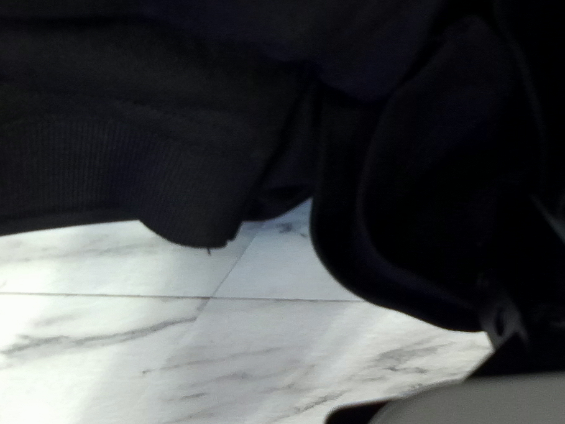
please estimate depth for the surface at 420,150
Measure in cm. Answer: 16.9 cm
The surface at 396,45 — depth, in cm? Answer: 13.7 cm
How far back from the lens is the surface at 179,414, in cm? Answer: 30.9 cm
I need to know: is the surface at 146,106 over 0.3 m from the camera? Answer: No
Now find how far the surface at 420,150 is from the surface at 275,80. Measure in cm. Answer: 4.4 cm
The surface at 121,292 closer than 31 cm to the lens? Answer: Yes
